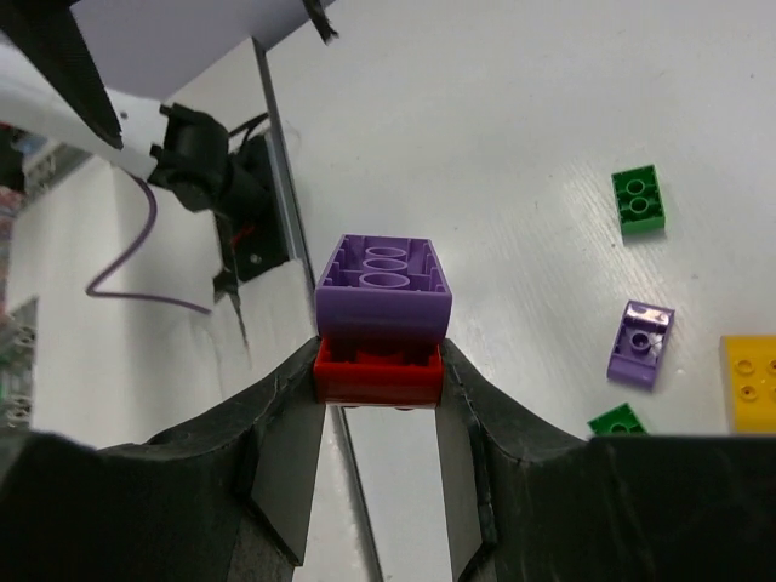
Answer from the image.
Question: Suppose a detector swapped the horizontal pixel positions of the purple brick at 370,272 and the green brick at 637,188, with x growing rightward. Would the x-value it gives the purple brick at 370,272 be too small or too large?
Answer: too large

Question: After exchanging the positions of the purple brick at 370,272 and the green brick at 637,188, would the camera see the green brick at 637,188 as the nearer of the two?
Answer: yes

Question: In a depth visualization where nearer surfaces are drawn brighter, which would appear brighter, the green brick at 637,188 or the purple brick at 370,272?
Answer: the purple brick

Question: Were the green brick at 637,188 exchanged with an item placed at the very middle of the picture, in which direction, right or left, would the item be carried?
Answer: right

